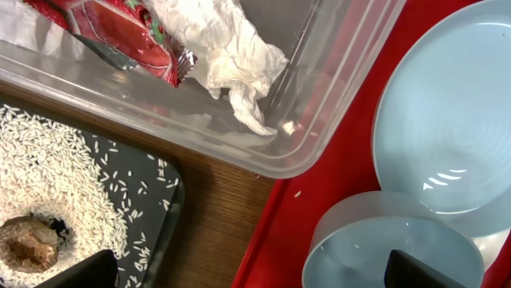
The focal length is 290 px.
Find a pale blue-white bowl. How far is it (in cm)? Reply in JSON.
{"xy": [400, 229], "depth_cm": 24.8}
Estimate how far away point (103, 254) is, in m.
0.088
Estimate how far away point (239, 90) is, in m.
0.174
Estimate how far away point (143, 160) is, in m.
0.225
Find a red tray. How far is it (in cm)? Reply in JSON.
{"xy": [340, 178], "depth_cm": 24.3}
